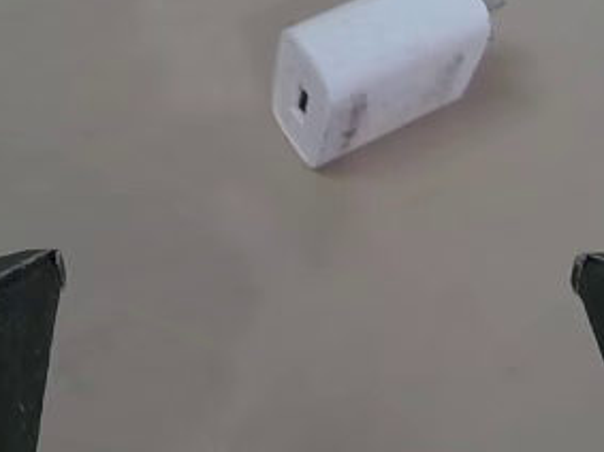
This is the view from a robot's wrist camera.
nearer item, the white charger at (383, 62) vs pixel (237, 107): white charger at (383, 62)
pixel (387, 139) z-depth (cm): 22.9
pixel (287, 105) camera distance (cm): 20.9
